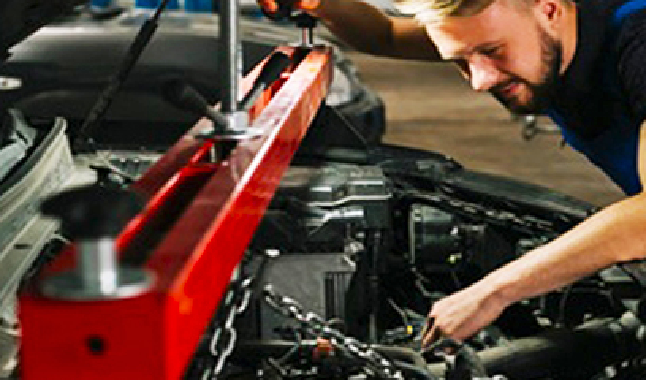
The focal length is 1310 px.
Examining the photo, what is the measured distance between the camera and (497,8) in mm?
2191

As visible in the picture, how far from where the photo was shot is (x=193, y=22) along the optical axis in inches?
244

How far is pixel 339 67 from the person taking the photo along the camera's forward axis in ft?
20.3

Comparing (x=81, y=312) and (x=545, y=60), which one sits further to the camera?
(x=545, y=60)

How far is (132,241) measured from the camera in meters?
1.40

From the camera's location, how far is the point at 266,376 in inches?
73.6

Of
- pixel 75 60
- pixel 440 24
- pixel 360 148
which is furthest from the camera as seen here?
pixel 75 60

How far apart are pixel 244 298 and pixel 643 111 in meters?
0.76

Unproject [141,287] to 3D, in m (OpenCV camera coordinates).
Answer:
(-0.15, 0.08, 1.10)

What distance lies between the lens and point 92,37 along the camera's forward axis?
5.79 m

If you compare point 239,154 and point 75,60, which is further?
point 75,60

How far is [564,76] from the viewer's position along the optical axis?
94.5 inches

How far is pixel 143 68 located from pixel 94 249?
4.66m

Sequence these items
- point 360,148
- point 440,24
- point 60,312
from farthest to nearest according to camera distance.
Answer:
point 360,148 > point 440,24 > point 60,312

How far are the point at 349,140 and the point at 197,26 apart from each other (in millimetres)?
3153

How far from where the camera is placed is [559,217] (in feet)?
8.46

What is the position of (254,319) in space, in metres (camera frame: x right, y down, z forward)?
(-0.11, 0.20, 2.05)

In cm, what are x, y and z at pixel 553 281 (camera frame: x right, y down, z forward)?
(34, 14, 194)

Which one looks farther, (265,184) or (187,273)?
(265,184)

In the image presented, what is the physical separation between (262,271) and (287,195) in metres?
0.39

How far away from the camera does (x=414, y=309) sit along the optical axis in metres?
2.82

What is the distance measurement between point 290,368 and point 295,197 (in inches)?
22.5

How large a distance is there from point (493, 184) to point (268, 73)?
0.54 metres
